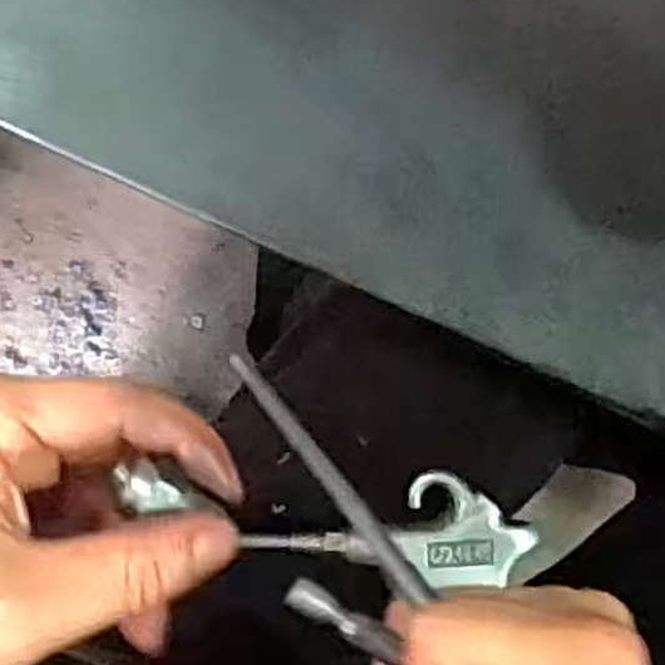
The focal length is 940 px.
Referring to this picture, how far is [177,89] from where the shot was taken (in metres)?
0.32

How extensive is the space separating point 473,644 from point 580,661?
0.079 feet

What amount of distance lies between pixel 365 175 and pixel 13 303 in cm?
63.0

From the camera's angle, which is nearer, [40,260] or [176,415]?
[176,415]

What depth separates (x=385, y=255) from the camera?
0.32 meters

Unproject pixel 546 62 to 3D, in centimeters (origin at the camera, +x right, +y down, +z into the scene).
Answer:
(7.5, -9.5, 32.3)

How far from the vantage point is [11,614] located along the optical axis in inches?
8.44

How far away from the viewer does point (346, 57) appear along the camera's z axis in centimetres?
32.3

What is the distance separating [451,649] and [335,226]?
5.94 inches

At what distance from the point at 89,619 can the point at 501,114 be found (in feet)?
0.68

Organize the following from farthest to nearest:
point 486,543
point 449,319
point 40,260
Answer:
point 40,260 > point 486,543 > point 449,319

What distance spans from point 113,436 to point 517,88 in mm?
181

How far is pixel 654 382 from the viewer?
32.2cm

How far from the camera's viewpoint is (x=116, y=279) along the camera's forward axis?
2.890 feet

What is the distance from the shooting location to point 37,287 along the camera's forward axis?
0.88 m

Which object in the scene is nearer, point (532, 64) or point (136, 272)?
point (532, 64)

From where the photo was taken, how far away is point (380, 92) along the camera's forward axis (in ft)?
1.06

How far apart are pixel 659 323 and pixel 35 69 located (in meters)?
0.23

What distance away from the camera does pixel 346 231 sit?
32.1cm

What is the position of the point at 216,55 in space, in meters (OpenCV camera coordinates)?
(-0.040, -0.095, 0.322)

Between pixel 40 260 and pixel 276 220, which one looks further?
pixel 40 260

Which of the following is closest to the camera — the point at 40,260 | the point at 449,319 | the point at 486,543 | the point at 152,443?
the point at 152,443

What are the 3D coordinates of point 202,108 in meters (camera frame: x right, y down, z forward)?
(-0.044, -0.077, 0.321)
